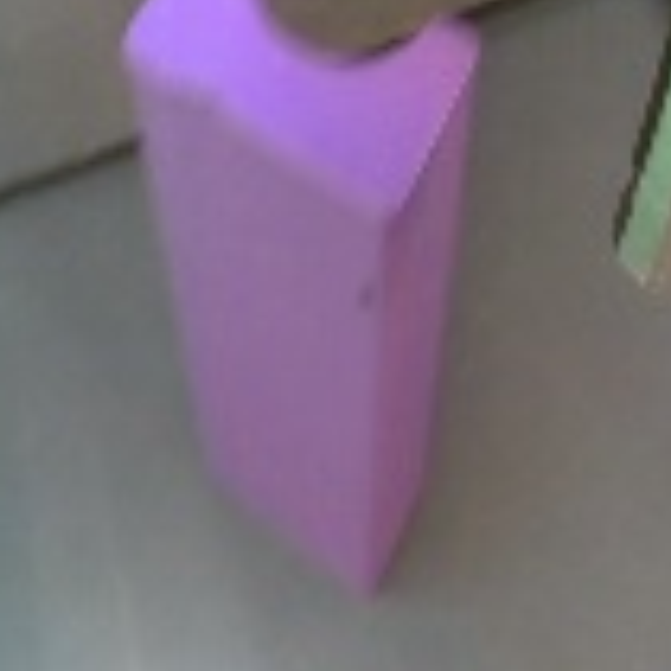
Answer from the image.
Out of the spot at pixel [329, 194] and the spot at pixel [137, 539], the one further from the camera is the spot at pixel [137, 539].
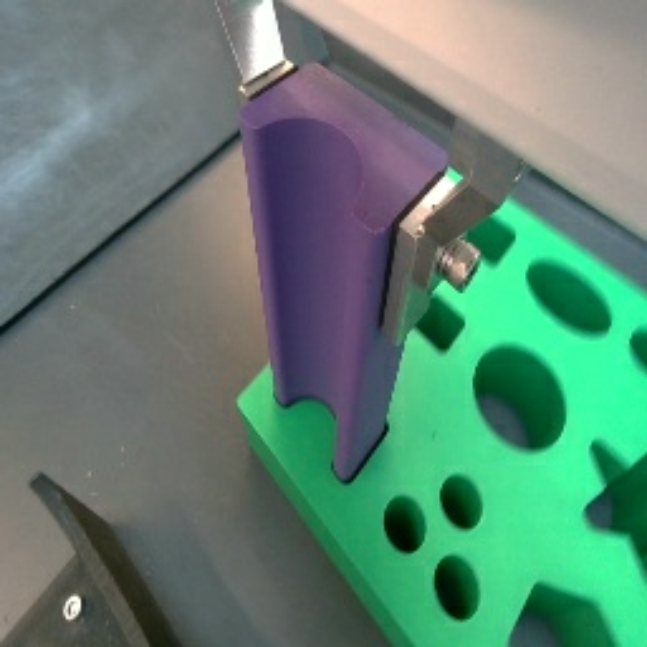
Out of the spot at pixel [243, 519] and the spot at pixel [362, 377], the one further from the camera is the spot at pixel [243, 519].
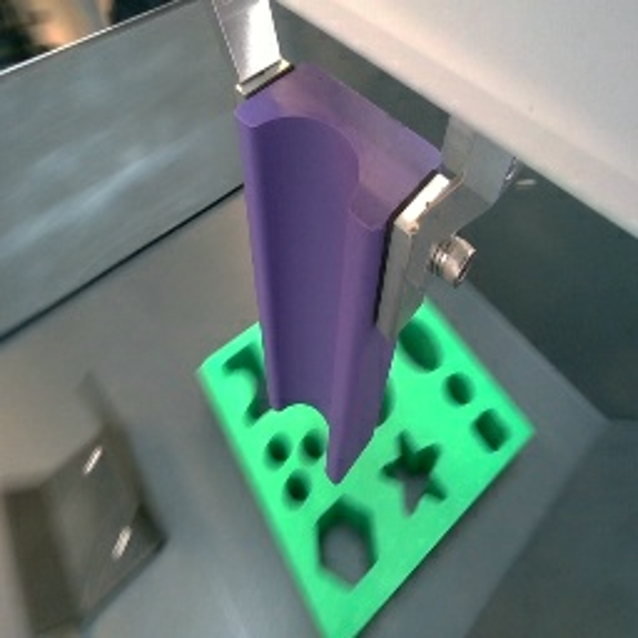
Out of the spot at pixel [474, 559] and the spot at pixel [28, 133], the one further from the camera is the spot at pixel [28, 133].
